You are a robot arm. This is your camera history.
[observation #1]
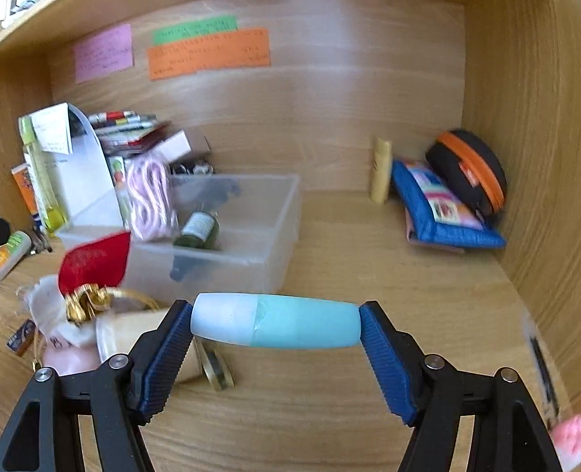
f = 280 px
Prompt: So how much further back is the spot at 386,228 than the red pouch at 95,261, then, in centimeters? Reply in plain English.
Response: 19.0 cm.

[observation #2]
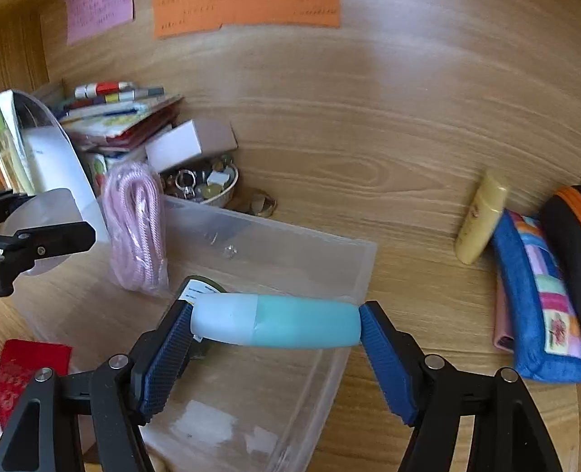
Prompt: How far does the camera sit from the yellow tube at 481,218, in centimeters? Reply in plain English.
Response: 23.1 cm, roughly.

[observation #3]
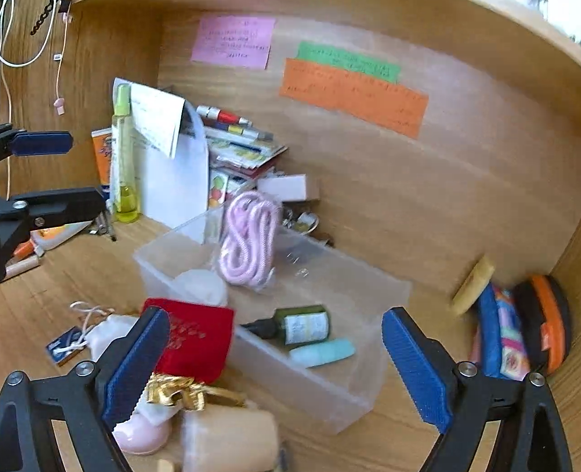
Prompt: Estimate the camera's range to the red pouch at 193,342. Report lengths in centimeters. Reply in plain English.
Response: About 17.9 cm.

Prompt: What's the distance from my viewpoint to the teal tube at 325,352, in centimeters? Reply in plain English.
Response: Its depth is about 26.8 cm.

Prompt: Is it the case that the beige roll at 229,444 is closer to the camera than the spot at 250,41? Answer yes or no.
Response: Yes

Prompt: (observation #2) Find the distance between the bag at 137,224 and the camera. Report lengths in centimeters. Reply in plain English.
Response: The camera is 20.9 cm from the bag at 137,224.

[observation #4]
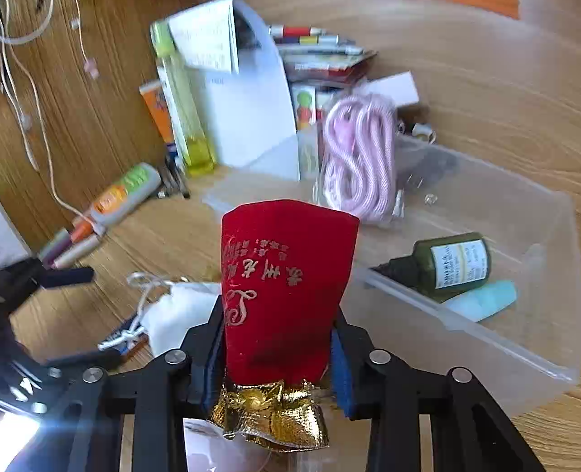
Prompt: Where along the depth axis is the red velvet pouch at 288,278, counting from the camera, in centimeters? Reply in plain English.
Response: It's about 8.7 cm away.

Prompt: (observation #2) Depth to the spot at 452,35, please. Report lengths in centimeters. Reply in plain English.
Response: I'd say 17.2 cm.

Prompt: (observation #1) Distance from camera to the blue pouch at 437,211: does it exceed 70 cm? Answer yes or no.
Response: No

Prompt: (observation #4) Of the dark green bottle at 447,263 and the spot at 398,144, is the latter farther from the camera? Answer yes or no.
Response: Yes

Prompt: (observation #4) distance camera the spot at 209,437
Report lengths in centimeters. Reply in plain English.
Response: Its depth is about 10.4 cm.

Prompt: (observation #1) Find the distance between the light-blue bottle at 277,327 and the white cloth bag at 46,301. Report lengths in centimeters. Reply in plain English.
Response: About 21.3 cm, straight-line.

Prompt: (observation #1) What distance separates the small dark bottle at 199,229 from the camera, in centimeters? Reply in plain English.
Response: It's about 29.0 cm away.

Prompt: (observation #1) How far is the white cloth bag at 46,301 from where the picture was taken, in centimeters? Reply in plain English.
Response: Depth: 16.7 cm.

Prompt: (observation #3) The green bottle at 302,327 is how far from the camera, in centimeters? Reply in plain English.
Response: Estimated at 26.4 cm.

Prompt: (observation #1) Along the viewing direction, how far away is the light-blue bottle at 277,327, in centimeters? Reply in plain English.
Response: The depth is 10.6 cm.

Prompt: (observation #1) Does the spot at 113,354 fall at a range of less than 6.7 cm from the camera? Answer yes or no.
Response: No

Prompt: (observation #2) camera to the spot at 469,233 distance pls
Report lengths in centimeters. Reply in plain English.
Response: The spot at 469,233 sits about 25.2 cm away.

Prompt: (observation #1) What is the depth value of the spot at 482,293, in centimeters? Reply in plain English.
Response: Looks like 25.3 cm.

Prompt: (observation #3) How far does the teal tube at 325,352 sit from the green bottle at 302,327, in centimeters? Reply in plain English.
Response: Best guess: 3.8 cm.

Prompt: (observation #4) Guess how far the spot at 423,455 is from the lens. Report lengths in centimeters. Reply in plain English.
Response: It's about 11.3 cm away.

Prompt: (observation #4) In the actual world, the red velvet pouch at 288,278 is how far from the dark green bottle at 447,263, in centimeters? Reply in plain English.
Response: Around 12.7 cm, point to point.

